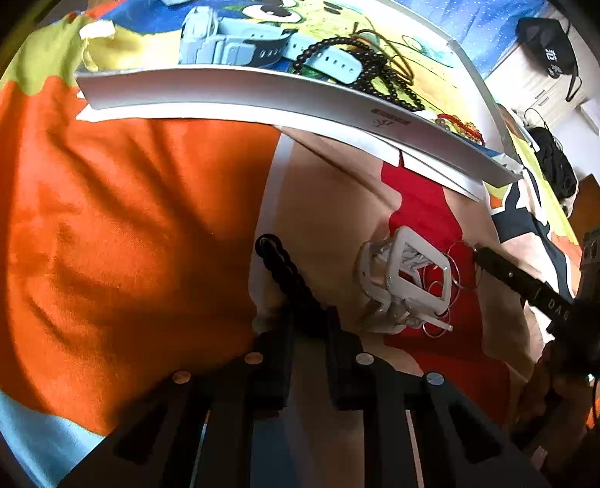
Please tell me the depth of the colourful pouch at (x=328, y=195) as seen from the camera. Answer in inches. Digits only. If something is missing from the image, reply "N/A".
N/A
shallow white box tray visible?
yes
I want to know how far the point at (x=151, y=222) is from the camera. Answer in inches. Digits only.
3.3
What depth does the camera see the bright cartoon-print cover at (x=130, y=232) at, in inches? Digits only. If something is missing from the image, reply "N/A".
2.9
